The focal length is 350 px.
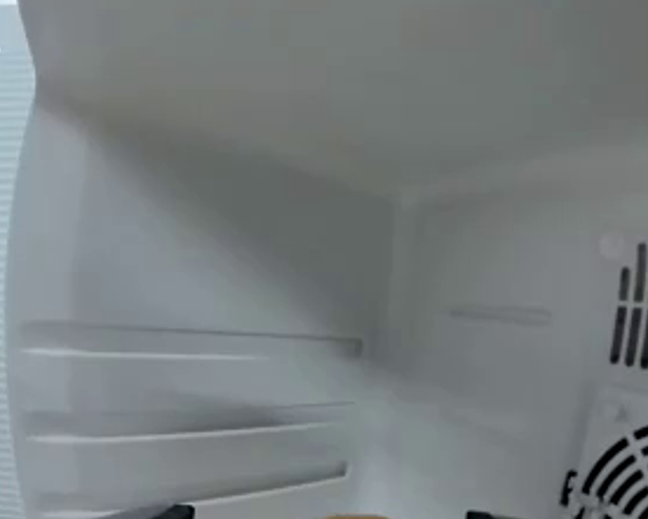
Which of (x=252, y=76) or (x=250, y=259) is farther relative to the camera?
(x=250, y=259)

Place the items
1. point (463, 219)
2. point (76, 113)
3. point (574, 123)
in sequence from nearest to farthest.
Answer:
point (574, 123), point (76, 113), point (463, 219)

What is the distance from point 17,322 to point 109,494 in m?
0.091

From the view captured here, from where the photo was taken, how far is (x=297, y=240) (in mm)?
190

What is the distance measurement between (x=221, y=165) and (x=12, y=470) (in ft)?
0.576

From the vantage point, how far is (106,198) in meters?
0.145

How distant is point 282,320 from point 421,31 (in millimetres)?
140

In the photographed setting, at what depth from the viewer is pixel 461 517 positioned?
0.144 metres

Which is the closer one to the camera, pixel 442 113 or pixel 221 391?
pixel 442 113

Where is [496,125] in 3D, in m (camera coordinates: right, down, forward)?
(0.067, -0.055, 0.133)

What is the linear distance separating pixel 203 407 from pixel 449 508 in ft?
0.464

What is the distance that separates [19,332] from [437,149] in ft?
0.653

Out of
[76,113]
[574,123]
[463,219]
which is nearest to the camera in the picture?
[574,123]

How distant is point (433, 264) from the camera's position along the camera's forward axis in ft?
0.650

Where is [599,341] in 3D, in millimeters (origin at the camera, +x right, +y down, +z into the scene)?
(109, 27, 116)

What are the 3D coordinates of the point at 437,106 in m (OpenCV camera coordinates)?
(0.042, -0.058, 0.130)

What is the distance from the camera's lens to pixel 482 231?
17.5 centimetres

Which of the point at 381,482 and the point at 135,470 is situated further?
the point at 381,482

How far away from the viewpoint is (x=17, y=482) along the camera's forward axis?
112mm

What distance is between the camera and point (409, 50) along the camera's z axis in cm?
10.5

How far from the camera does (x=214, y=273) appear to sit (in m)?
0.168

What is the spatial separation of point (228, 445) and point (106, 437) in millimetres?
62

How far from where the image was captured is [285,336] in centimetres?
18.4
